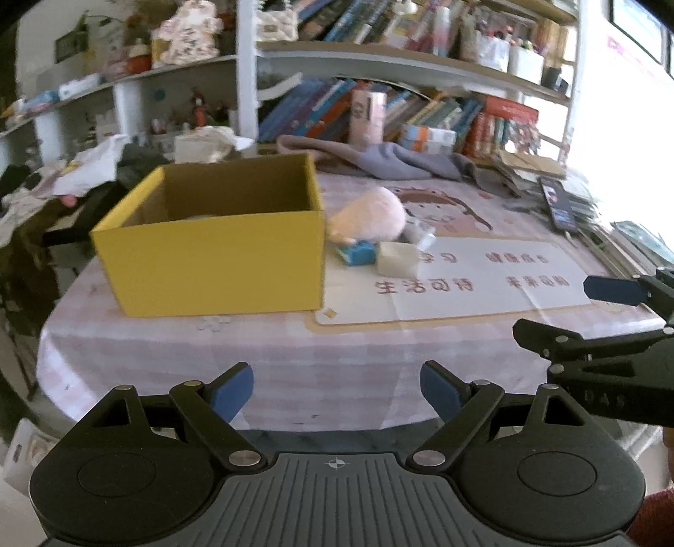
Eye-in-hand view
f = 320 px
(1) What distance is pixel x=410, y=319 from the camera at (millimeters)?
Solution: about 339 mm
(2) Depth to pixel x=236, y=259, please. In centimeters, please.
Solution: about 28.4 cm
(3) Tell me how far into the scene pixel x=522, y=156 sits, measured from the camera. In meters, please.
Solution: about 0.695 m
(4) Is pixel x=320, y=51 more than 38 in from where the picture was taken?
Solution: no
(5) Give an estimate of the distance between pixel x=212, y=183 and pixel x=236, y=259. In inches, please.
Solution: about 8.6 in
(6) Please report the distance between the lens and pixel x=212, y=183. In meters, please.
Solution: about 0.429 m
